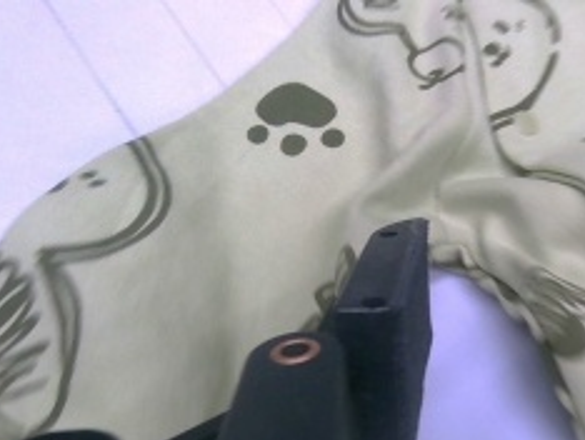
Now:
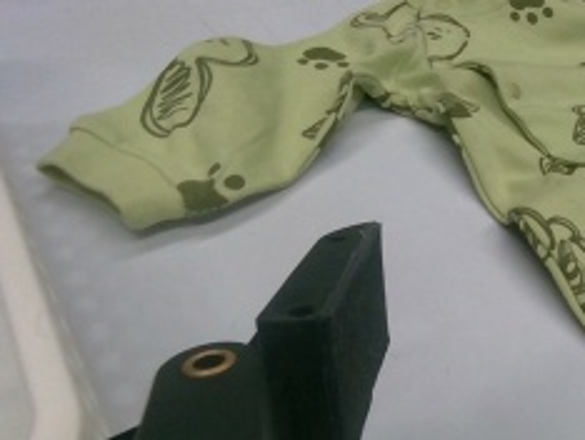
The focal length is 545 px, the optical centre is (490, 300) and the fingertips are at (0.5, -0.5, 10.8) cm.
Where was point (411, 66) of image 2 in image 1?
[462, 157]
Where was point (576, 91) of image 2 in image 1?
out of view
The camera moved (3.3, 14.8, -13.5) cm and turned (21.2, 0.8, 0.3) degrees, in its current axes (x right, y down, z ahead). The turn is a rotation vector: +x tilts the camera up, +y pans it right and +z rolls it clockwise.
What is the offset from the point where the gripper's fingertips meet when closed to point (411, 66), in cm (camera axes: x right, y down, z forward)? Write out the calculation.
Same point in image 1: (462, 157)
Lens distortion: small
With the camera's turn undone = (462, 157) rotated by (-21.2, -0.8, -0.3) degrees = (455, 362)
Disparity in y = 362 − 66 = 296 px
Pixels from centre = 362 − 300 = 62 px
Depth = (focal length × move down − pixels from centre × move ahead) ÷ disparity = (545 × 14.8 − 62 × (-13.5)) ÷ 296 = (8066 − (-837)) ÷ 296 = 8903 ÷ 296 = 30.1 cm
Right of the camera = (x − centre x) × depth ÷ focal length = (411 − 490) × 30.1 ÷ 545 = -4.4 cm
Down from the camera = (y − centre y) × depth ÷ focal length = (66 − 300) × 30.1 ÷ 545 = -12.9 cm
From the fingertips = (right, down, depth) − fingertips = (-4.4, -12.9, 30.1) − (0.5, -0.5, 10.8) = (-4.9, -12.4, 19.3) cm
Between the fingers? no
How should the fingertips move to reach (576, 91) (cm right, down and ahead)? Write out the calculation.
Same point in image 1: out of view, so can't triangulate
Estimated depth ≈ 30.8 cm
Right of the camera = (x − centre x) × depth ÷ focal length = (576 − 490) × 30.8 ÷ 545 = 4.9 cm
Down from the camera = (y − centre y) × depth ÷ focal length = (91 − 300) × 30.8 ÷ 545 = -11.8 cm
From the fingertips = (right, down, depth) − fingertips = (4.9, -11.8, 30.8) − (0.5, -0.5, 10.8) = (4.4, -11.3, 20.0) cm
Between the fingers? no
